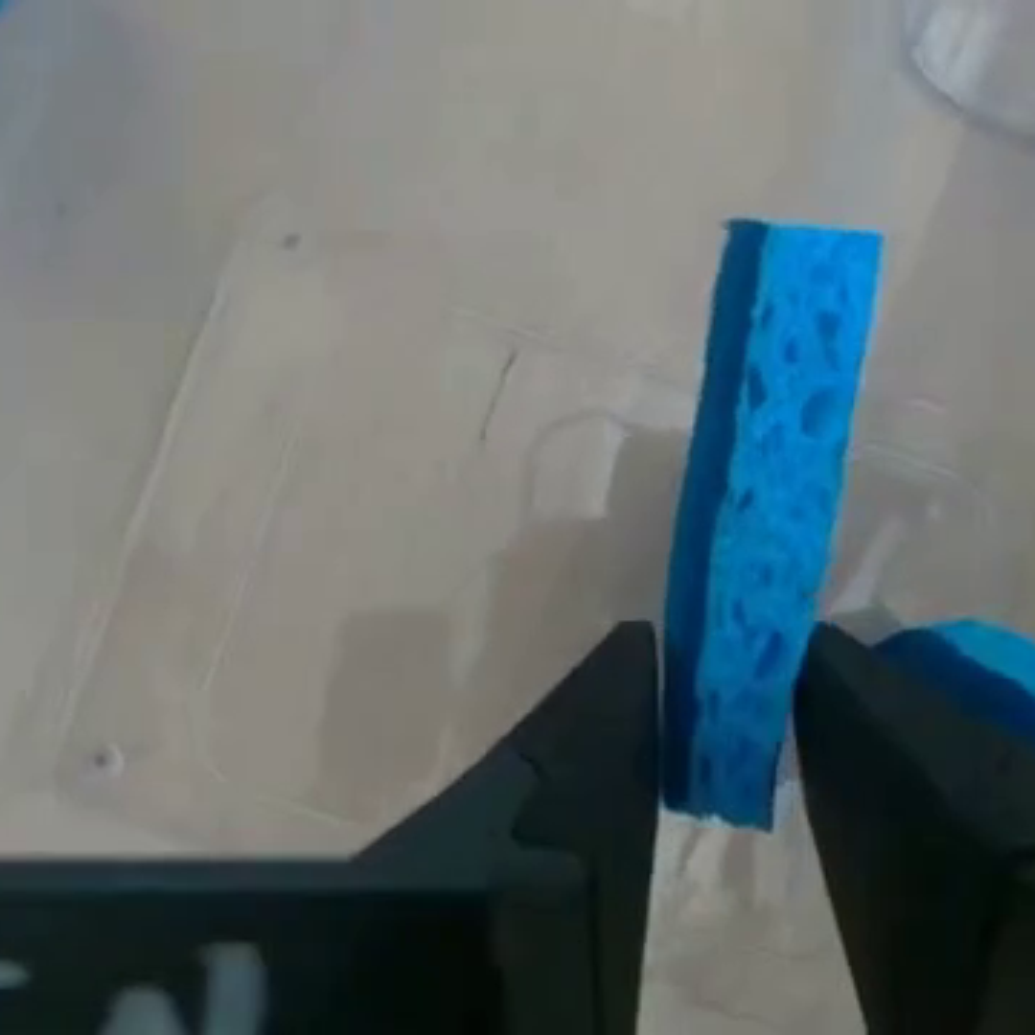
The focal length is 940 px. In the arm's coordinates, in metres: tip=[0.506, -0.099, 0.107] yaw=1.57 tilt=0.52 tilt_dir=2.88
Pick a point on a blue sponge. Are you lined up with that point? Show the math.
Blue sponge: at (800, 271)
Spot straight below the gripper: (710, 676)
Gap right in the image ≈ 0.001 m
Gap up in the image ≈ 0.037 m
Image right, in the arm's axes = (cos(yaw), sin(yaw)) = (cos(1.57), sin(1.57)) = (0.001, 1.000)
Image up, in the arm's axes = (-sin(yaw), cos(yaw)) = (-1.000, 0.001)
Move = gap right × image right + gap up × image up = 0.001 × (0.001, 1.000) + 0.037 × (-1.000, 0.001) = (-0.037, 0.001) m
New position = tip + move = (0.506, -0.099) + (-0.037, 0.001) = (0.469, -0.098) m
Length of the move = √((-0.037)² + 0.001²) = 0.037 m
Lined up (within 0.02 m)? 0.037 ≥ 0.02, so no
